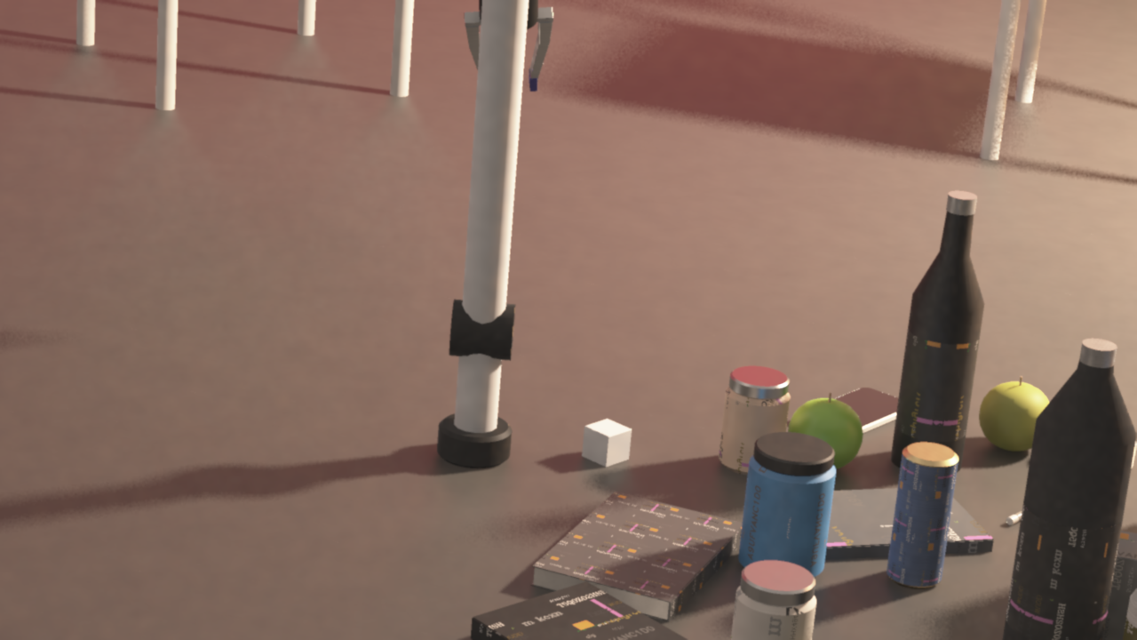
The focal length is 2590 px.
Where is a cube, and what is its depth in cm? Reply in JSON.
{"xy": [606, 443], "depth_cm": 269.2}
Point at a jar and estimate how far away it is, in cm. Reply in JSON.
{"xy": [788, 501], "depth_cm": 243.6}
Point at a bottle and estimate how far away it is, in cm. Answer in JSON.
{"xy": [1073, 506], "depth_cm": 225.6}
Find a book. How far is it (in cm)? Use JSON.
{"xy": [641, 554], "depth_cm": 245.8}
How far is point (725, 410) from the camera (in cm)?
270.7
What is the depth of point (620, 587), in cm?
238.8
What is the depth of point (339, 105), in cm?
392.5
